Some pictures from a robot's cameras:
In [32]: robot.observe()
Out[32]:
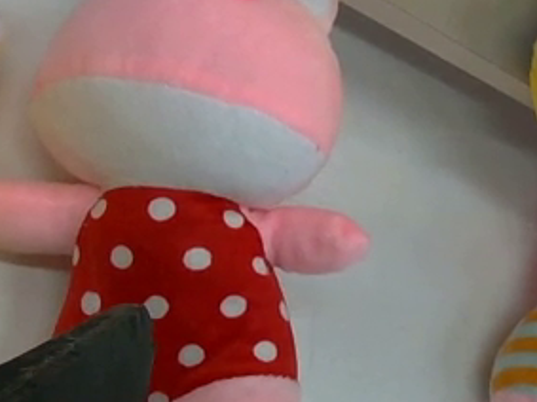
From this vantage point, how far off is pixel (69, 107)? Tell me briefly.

Estimated at 10 in.

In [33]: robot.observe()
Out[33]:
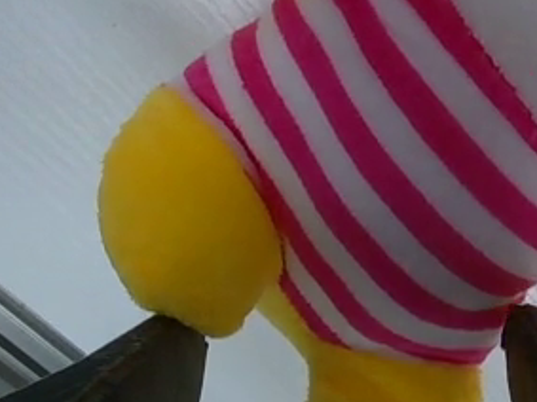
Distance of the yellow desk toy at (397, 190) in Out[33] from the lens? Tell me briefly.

Close to 5 in.

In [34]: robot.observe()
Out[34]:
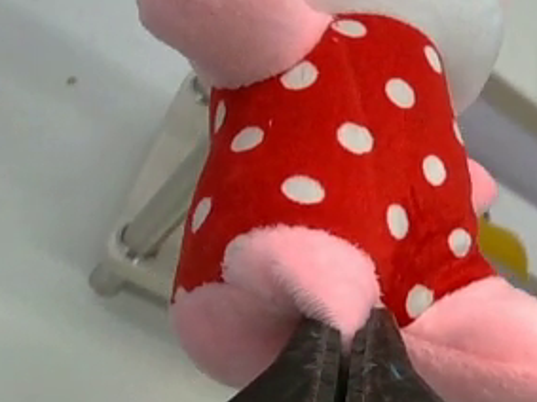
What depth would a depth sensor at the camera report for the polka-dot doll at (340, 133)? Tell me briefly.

About 6 in.

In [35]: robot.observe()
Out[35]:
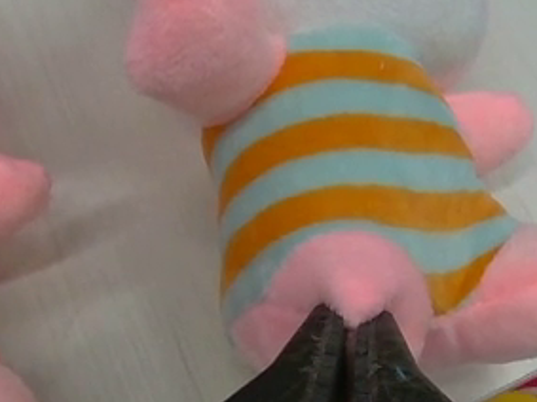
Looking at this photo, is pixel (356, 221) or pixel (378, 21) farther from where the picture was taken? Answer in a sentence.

I'd go with pixel (378, 21).

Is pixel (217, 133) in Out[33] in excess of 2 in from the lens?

yes

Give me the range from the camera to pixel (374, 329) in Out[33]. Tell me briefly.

About 5 in from the camera.

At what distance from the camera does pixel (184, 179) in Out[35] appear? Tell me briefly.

Roughly 9 in.

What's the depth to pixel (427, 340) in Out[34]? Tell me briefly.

Looks like 6 in.

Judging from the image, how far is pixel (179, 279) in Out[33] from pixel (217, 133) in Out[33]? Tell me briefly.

Around 1 in, point to point.

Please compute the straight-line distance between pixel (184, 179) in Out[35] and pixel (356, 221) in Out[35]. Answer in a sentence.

The distance is about 4 in.

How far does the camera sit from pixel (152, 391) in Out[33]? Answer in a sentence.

I'd say 5 in.

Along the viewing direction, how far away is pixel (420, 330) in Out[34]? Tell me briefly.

Somewhere near 6 in.

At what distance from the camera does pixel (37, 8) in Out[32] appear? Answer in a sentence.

The camera is 12 in from pixel (37, 8) in Out[32].

